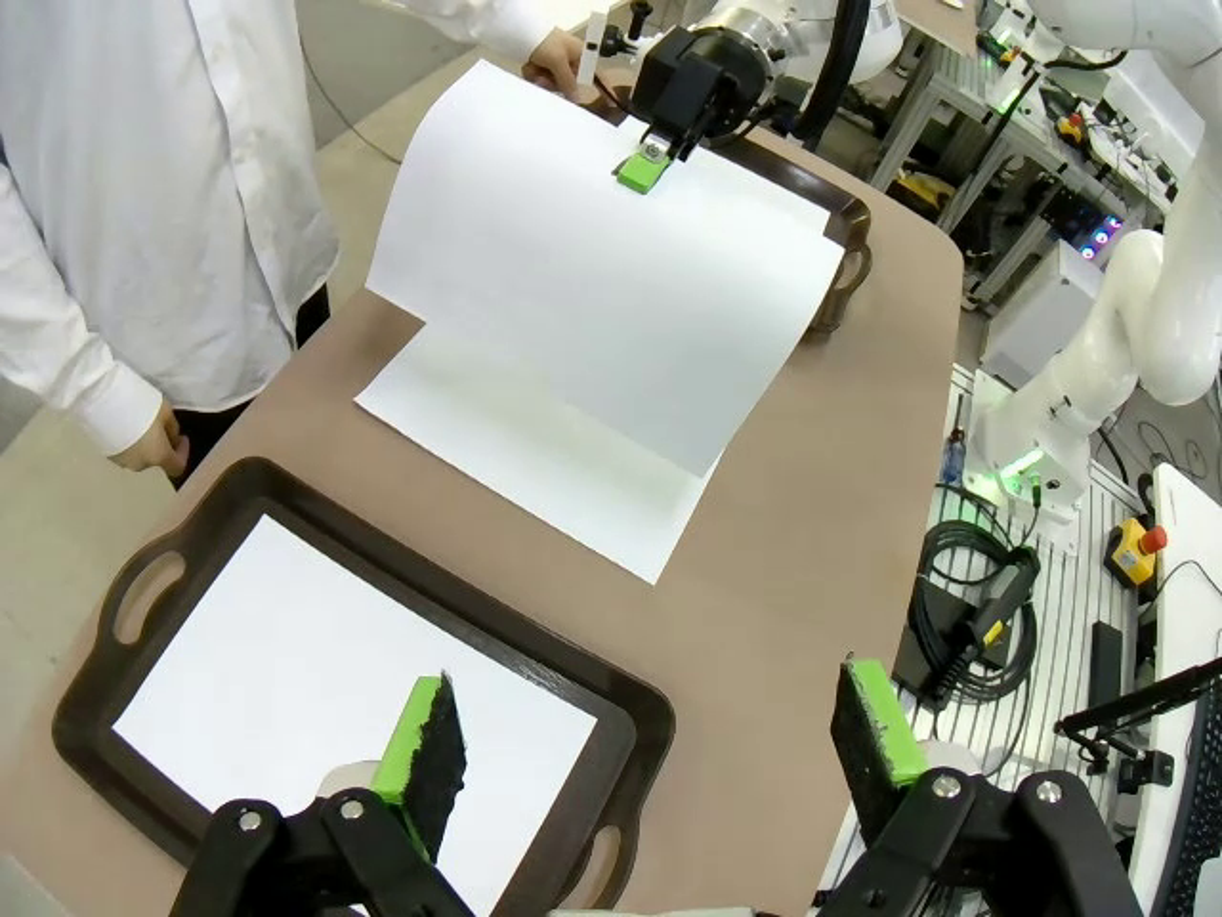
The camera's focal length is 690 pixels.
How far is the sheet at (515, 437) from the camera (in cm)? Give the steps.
Physical size ≈ 29.3 cm
Opposite edges: (387, 367), (682, 528)
Size in pixels = √((682 − 387)² + (528 − 367)²) = 336 px
Depth = focal length × physical size ÷ size in pixels = 690 × 29.3 ÷ 336 = 60.2 cm
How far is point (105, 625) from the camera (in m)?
0.399
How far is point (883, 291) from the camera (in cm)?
80.6
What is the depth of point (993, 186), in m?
2.170
